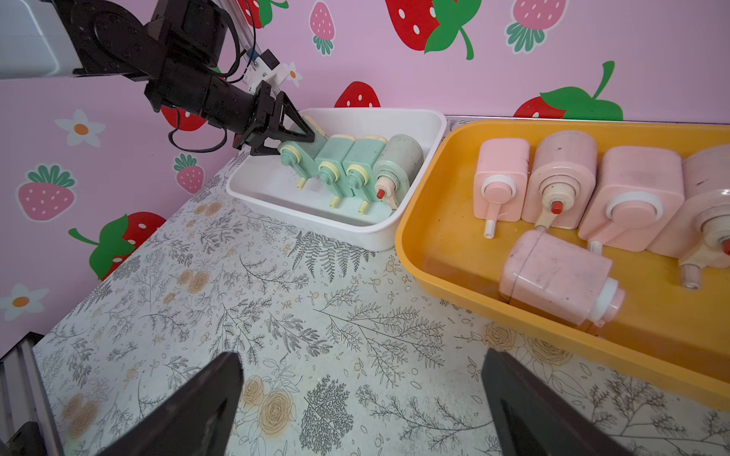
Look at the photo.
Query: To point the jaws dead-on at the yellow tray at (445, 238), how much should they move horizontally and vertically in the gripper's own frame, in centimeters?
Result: 11.2 cm to the right, then 8.3 cm down.
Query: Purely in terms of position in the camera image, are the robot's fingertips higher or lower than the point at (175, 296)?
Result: Lower.
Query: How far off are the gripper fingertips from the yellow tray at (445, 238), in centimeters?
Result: 27.7 cm.
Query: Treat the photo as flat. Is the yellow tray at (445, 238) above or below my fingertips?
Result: Above.
